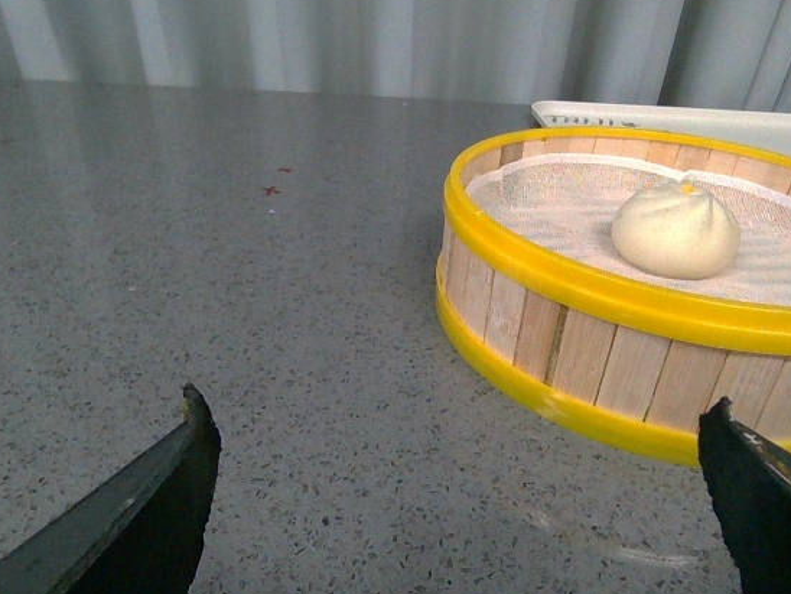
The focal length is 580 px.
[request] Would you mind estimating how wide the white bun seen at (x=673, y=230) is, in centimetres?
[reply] 5.8 cm
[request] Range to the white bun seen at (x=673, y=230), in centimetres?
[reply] 26.8 cm
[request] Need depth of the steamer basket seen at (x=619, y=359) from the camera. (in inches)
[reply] 7.9 in
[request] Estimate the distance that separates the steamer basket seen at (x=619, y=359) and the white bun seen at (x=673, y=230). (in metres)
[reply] 0.101 m
